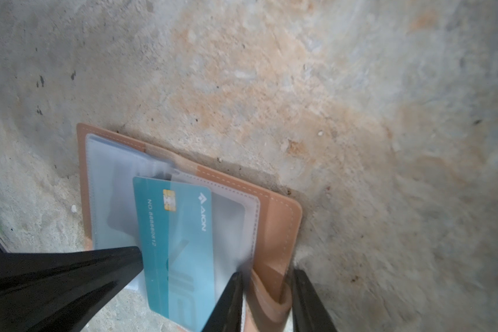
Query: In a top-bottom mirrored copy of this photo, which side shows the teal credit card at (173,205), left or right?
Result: Left
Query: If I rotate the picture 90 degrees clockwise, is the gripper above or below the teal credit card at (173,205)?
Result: Below
